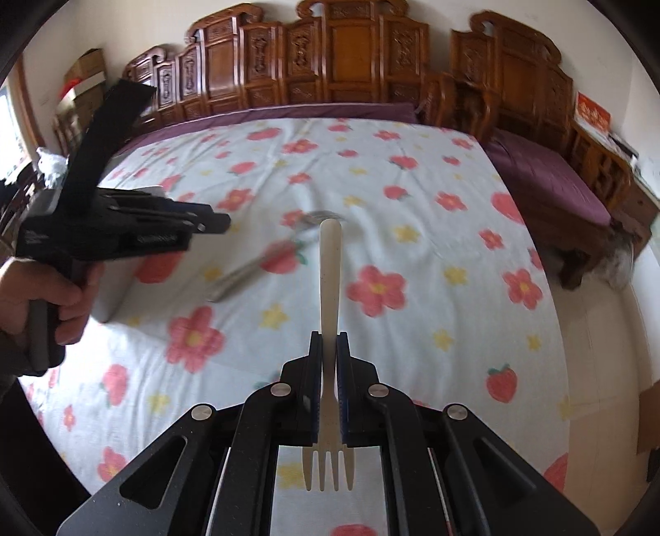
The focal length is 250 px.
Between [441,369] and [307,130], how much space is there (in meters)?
0.518

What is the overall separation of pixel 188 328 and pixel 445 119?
2.342ft

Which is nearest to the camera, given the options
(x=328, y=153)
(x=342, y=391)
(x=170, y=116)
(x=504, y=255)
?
(x=342, y=391)

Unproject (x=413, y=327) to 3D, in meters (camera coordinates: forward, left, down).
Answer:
(0.210, -0.074, 0.043)

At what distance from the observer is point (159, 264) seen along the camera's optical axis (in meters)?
0.276

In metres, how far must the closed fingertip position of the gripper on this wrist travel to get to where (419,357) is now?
0.101

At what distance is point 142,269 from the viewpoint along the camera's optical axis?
10.71 inches

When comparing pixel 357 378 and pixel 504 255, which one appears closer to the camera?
pixel 357 378

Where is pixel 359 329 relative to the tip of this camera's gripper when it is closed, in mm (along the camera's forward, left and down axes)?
(83, -25, 7)

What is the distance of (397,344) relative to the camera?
0.201 metres

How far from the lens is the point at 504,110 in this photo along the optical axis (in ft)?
2.533

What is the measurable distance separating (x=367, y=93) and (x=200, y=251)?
109.3cm

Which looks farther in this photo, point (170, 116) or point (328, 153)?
point (170, 116)

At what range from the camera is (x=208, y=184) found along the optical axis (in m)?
0.380

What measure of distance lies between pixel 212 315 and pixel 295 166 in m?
0.275

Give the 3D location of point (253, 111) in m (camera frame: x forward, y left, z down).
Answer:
(0.998, 0.361, -0.806)

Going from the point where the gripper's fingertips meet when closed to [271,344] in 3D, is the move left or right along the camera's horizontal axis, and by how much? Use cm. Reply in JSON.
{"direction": "left", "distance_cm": 5.0}

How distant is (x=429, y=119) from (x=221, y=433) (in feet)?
3.119

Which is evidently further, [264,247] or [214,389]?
[264,247]

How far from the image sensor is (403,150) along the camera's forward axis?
1.343ft

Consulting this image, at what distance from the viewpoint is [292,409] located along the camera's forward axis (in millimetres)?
72

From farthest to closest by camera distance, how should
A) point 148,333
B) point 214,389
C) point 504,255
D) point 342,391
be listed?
point 504,255, point 148,333, point 214,389, point 342,391

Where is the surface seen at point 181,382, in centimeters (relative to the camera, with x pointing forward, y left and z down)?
(18.7, 13.2, 9.3)

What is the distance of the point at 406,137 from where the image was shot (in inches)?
17.63

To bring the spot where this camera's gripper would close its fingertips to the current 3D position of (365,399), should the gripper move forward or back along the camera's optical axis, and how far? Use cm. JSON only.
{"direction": "back", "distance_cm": 5.3}

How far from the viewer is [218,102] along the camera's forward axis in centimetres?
107.3

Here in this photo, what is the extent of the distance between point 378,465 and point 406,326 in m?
0.119
